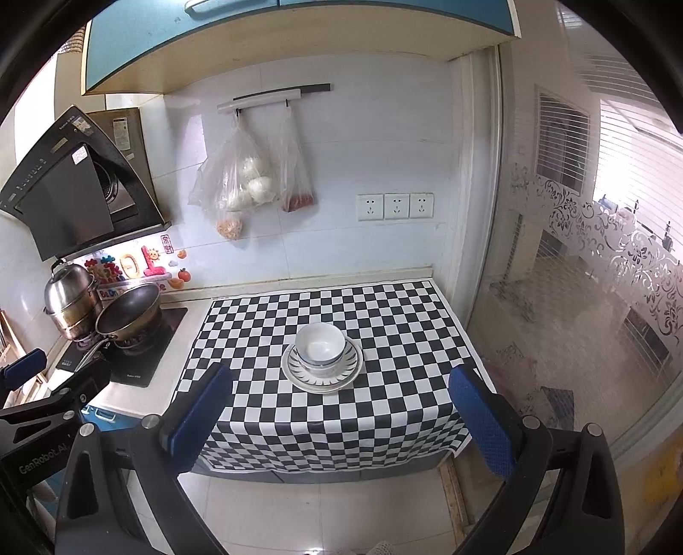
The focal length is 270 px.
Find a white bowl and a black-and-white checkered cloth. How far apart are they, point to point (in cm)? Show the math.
White bowl: at (319, 342), depth ≈ 53.3 cm
Black-and-white checkered cloth: at (397, 413), depth ≈ 45.8 cm
Gap in the image plane ≈ 20.0 cm
Depth gap = 53.3 - 45.8 = 7.5 cm
Distance = √(gap in the image plane² + depth gap²) = √(20.0² + 7.5²) = 21.4 cm
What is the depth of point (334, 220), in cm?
74.1
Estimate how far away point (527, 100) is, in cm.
31.1
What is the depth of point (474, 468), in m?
0.62
